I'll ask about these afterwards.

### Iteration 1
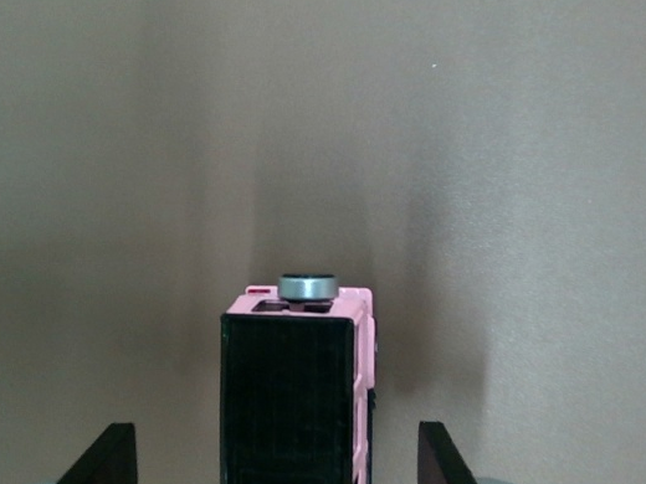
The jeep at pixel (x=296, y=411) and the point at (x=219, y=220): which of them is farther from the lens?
point at (x=219, y=220)

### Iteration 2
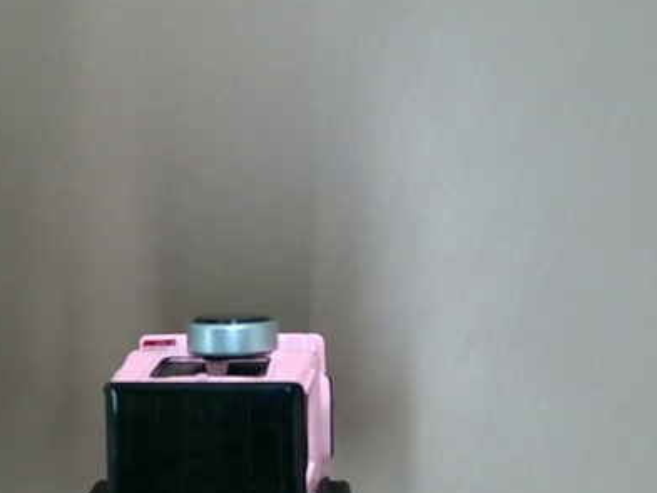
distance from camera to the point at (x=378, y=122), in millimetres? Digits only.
209

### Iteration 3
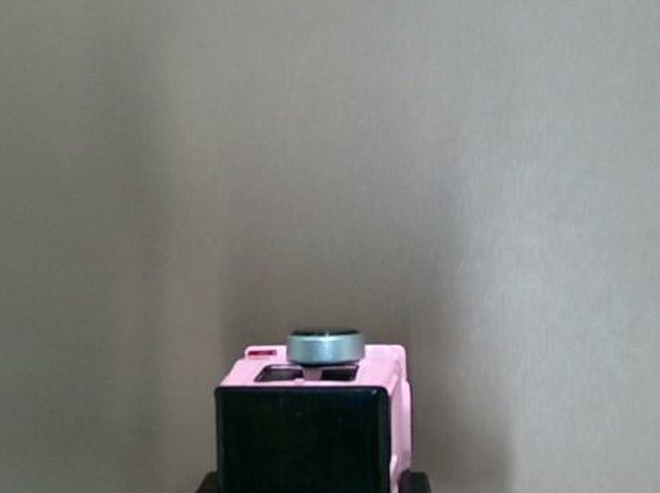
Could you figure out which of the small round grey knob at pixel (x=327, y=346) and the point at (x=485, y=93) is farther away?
point at (x=485, y=93)
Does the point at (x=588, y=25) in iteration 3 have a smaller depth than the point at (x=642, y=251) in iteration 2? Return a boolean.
true
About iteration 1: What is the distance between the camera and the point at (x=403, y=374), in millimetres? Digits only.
191
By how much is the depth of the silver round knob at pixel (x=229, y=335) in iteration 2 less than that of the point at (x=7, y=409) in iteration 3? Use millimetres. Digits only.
56
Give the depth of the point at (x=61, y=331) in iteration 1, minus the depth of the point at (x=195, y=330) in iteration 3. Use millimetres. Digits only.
29
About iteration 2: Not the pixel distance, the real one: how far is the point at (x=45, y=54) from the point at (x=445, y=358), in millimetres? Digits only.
165
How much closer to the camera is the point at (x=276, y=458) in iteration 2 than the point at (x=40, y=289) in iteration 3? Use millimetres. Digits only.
71
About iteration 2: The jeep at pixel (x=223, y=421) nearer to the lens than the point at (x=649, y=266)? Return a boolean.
true
